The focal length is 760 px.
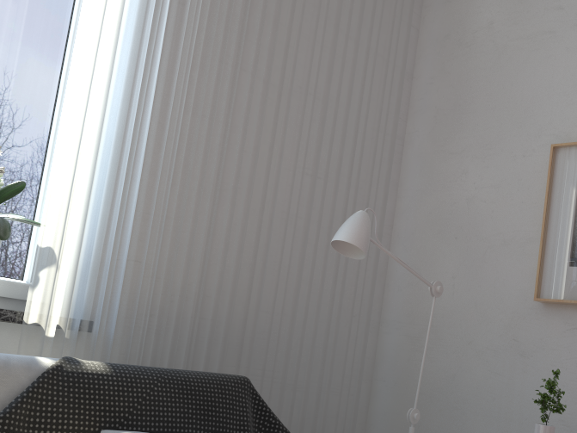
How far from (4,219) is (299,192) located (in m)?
0.94

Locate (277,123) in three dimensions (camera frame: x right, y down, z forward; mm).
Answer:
(-34, -297, 2482)

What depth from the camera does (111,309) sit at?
2.07 m

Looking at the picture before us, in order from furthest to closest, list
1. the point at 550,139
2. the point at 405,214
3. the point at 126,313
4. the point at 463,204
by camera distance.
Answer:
the point at 405,214
the point at 463,204
the point at 550,139
the point at 126,313

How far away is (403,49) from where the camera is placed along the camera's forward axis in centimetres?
292

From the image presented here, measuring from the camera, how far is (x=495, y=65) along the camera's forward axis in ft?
9.18

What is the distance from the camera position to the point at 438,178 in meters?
2.87

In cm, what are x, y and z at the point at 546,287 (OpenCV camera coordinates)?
(83, 23, 239)

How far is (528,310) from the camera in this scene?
2468mm

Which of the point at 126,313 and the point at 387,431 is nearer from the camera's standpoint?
the point at 126,313

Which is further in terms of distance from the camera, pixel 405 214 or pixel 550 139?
pixel 405 214

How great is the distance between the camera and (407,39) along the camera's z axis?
2.93 metres

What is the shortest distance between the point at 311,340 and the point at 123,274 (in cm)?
75

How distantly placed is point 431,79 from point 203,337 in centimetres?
141

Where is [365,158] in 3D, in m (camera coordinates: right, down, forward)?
(0.28, -0.21, 2.79)

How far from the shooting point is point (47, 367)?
1.70 metres

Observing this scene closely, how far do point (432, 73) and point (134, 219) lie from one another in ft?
4.69

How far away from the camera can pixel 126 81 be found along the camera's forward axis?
215 centimetres

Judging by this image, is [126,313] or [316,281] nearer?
[126,313]

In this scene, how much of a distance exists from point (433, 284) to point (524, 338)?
38 centimetres

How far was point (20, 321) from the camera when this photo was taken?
1964 millimetres

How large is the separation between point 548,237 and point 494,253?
23 centimetres

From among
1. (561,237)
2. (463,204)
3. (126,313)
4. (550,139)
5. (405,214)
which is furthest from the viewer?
(405,214)
